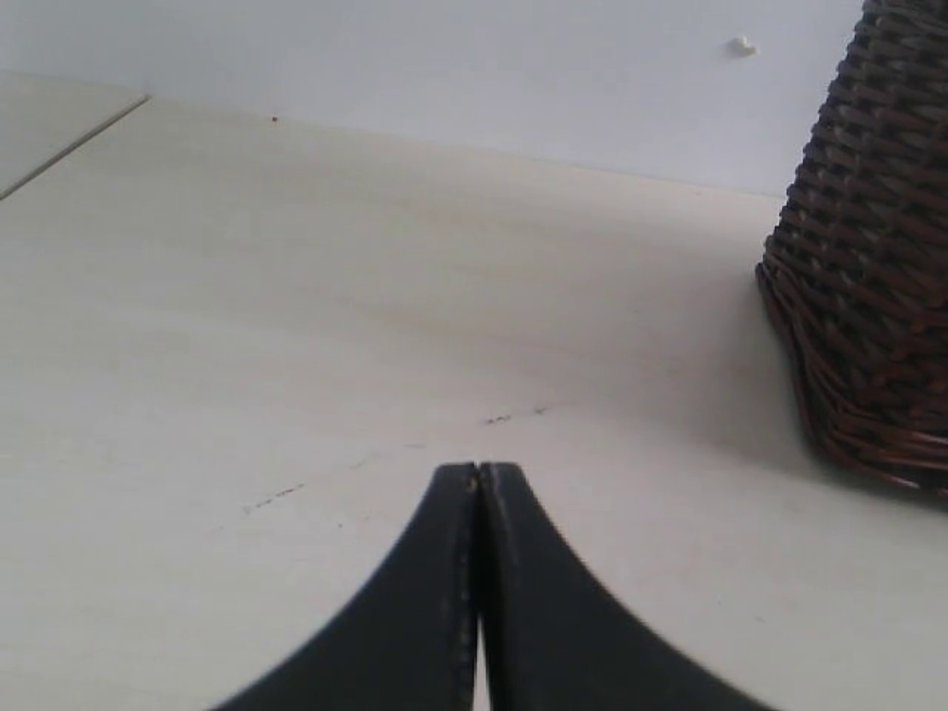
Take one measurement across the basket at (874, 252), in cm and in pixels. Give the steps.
Real size ~ 23.3 cm
Opposite edges: (851, 40), (851, 470)
Size in pixels = 470 - 40 = 430 px
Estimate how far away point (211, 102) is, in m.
0.663
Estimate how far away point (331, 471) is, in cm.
33.6
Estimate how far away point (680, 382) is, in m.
0.418
